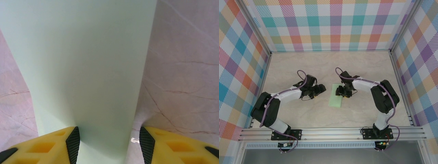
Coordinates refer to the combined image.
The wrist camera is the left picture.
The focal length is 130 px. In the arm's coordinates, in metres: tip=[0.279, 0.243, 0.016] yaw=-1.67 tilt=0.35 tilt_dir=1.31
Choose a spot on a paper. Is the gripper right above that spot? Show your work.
Paper: at (85, 68)
Spot straight below the gripper: (112, 127)
Offset right in the picture ≈ -0.017 m
Offset up in the picture ≈ 0.042 m
Picture right, in the arm's axes = (cos(yaw), sin(yaw)) = (cos(-1.67), sin(-1.67)) = (-0.099, -0.995)
Picture up, in the arm's axes = (-sin(yaw), cos(yaw)) = (0.995, -0.099)
Move = offset right × picture right + offset up × picture up = -0.017 × (-0.099, -0.995) + 0.042 × (0.995, -0.099) = (0.043, 0.013) m
Target = tip + move = (0.279, 0.243) + (0.043, 0.013) = (0.322, 0.256) m
Length of the move = √(0.043² + 0.013²) = 0.045 m
Lined up (within 0.02 m)? 0.045 ≥ 0.02, so no
